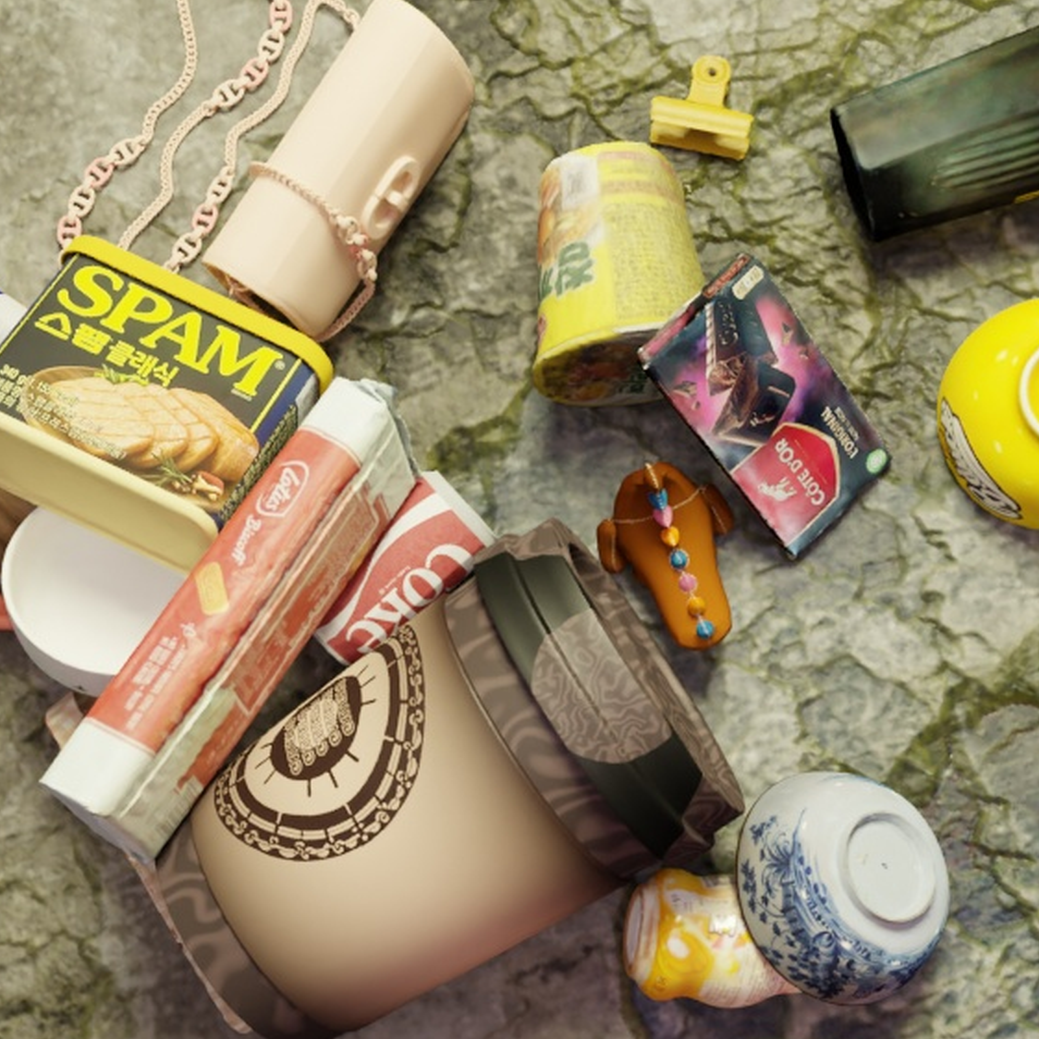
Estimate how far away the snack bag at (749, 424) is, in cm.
81.4
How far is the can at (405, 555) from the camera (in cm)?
83.7
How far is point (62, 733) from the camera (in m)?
0.79
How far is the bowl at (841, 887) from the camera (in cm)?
79.8
